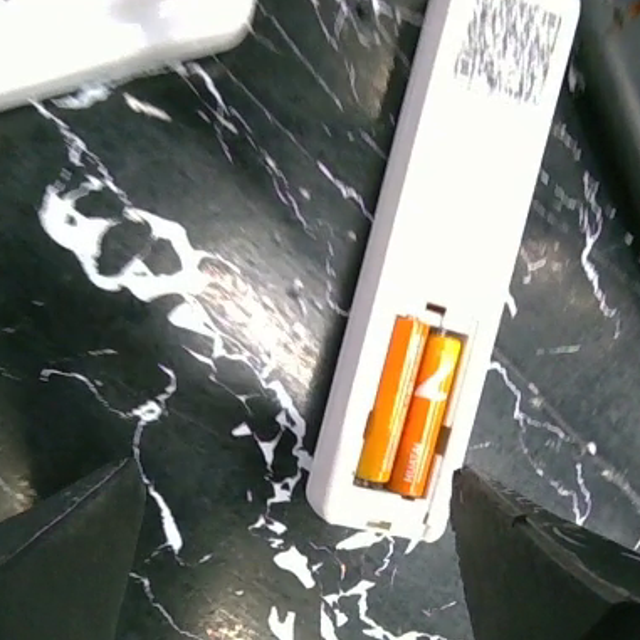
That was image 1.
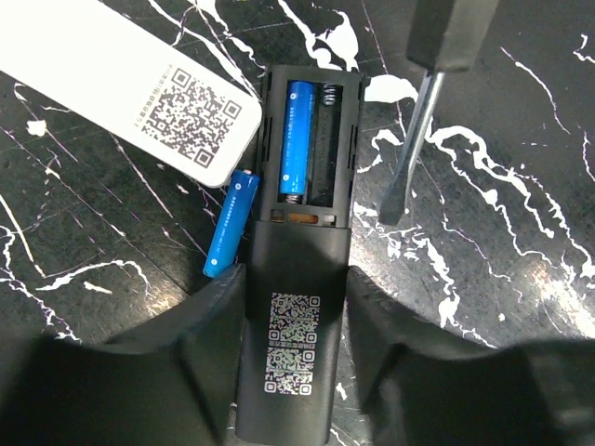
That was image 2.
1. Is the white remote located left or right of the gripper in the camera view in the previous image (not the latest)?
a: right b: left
a
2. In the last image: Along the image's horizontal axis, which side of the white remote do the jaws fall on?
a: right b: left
a
